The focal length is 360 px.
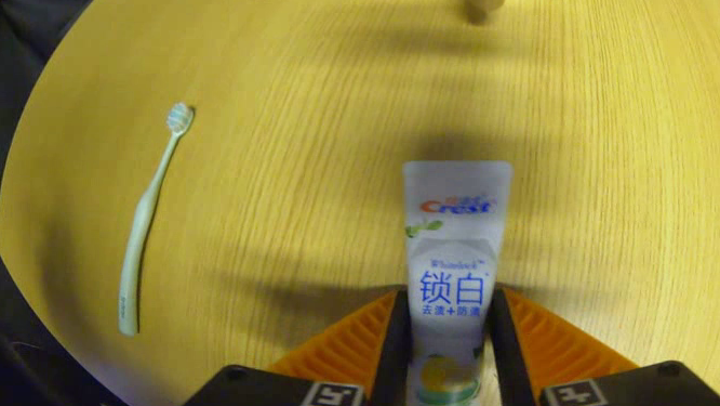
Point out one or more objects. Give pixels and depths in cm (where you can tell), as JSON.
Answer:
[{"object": "pale green toothbrush", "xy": [146, 222]}, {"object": "white toothpaste tube", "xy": [453, 253], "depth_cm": 12.1}]

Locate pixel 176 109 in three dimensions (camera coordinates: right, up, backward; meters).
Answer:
(-0.127, 0.061, -0.202)

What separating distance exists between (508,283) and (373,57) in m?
0.156

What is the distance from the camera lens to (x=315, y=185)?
0.580ft

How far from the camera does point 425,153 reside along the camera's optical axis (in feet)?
0.540

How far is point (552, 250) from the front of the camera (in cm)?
13.8

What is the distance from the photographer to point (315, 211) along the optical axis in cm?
17.3

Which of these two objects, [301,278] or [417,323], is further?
[301,278]

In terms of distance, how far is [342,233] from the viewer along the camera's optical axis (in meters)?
0.167

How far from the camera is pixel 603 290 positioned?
127mm

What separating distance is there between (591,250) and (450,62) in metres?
0.136

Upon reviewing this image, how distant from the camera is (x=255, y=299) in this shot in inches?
6.79

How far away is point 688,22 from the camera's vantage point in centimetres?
12.9

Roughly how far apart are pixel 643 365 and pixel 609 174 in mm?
117

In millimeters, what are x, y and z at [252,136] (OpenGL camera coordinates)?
(-65, 41, -195)

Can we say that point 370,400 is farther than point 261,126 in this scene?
No

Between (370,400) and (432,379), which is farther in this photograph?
(432,379)

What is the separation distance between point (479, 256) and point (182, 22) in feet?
1.079
